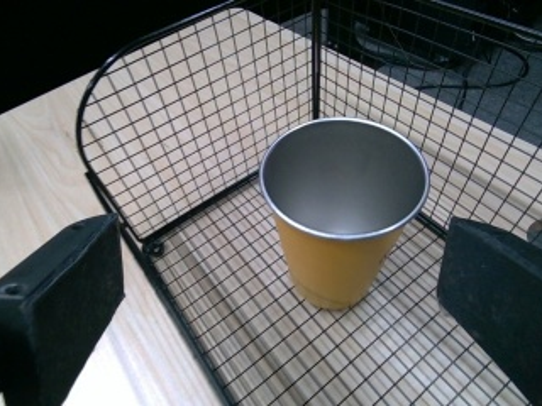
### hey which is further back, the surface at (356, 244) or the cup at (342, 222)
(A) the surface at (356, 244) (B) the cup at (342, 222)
B

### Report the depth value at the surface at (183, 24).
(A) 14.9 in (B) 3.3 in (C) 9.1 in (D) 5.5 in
C

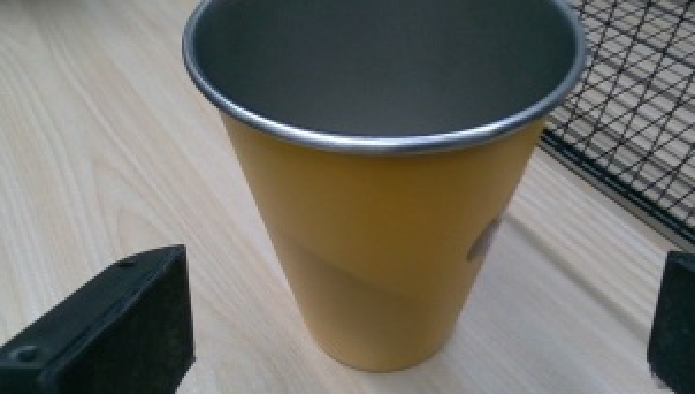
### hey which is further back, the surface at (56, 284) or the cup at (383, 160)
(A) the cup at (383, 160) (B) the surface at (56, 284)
B

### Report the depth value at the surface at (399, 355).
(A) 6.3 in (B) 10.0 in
A

